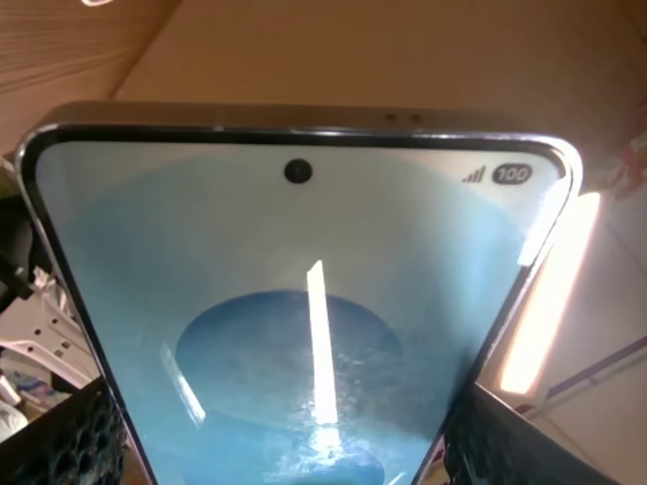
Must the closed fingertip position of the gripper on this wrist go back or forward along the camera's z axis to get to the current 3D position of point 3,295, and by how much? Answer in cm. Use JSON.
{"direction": "forward", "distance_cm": 31.7}

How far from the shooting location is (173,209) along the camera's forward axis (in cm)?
5.9

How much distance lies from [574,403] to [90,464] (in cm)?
353.0

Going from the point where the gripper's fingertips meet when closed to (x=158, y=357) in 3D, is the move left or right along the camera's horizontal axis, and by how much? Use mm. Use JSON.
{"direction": "left", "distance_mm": 21}

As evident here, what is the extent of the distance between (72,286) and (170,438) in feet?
0.140

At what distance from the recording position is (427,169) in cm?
5.9

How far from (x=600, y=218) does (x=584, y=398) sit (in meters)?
1.204

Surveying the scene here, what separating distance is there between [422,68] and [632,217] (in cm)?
286.5

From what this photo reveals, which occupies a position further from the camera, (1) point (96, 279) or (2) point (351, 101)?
(2) point (351, 101)

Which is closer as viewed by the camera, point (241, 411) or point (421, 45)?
point (241, 411)

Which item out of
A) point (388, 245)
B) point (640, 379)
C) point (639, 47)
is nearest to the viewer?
point (388, 245)

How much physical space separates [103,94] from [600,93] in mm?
897

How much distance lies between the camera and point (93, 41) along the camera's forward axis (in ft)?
1.839

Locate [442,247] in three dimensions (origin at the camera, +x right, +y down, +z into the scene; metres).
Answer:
(0.018, 0.001, 0.066)

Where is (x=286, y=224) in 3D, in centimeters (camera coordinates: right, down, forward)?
(-0.5, -0.3, 6.2)

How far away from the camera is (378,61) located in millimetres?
794

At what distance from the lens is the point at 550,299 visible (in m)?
2.586

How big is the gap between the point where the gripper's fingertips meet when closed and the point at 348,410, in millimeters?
16

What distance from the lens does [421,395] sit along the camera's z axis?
0.086 meters

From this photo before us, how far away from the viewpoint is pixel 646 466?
107.51 inches

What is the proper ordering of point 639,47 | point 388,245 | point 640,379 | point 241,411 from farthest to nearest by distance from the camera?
point 640,379
point 639,47
point 241,411
point 388,245

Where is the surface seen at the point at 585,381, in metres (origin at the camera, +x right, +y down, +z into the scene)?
(1.708, 0.914, 2.984)

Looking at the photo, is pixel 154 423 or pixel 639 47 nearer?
pixel 154 423

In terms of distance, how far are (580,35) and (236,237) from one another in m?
0.904

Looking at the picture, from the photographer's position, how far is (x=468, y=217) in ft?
0.210

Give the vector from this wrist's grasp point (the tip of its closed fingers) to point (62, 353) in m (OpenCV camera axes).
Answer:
(-0.255, 0.079, 0.325)

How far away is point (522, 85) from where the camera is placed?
806 mm
